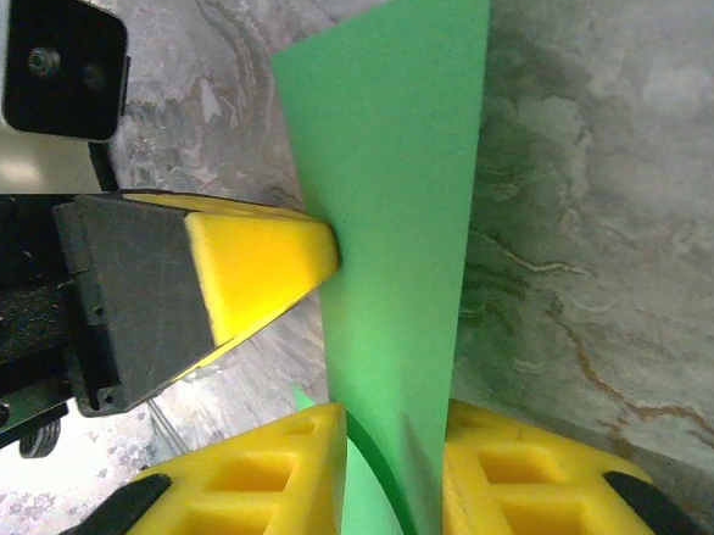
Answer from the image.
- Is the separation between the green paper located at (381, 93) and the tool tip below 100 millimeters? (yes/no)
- Yes.
